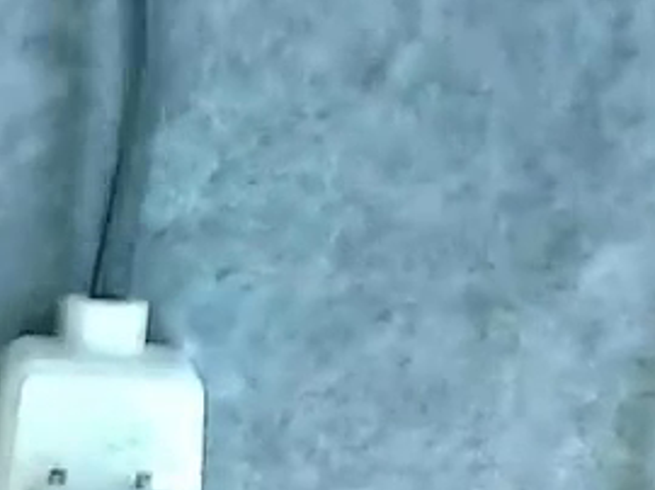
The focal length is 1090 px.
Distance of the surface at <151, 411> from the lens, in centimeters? 13.7 centimeters.
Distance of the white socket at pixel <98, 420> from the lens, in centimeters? 13.6 centimeters.
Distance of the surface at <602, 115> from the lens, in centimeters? 17.7 centimeters.
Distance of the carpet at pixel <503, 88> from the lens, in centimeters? 17.2 centimeters.
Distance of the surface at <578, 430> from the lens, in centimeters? 18.5 centimeters.
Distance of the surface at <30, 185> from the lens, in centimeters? 15.4 centimeters.
